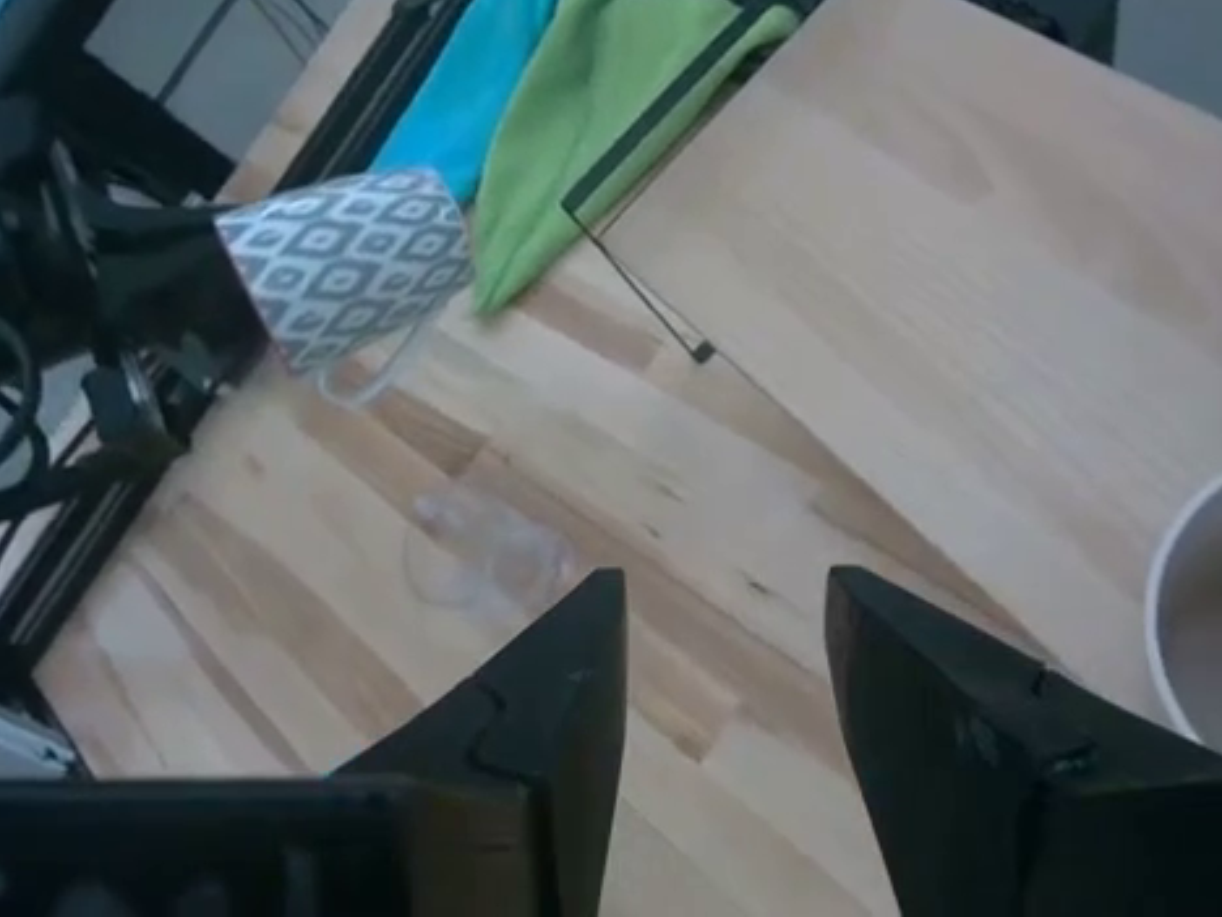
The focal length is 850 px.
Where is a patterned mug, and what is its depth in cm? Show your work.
Position in the image: (348, 246)
Endpoints: (267, 323), (463, 225)
Span in pixels = sqrt((463 - 267)^2 + (323 - 225)^2) = 219 px
Physical span: about 10.1 cm
Distance from the camera = focal length * physical span / span in pixels = 850 * 10.1 / 219 = 39.2 cm
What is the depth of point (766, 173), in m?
0.41
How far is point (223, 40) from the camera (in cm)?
276.6
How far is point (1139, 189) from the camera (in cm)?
33.1
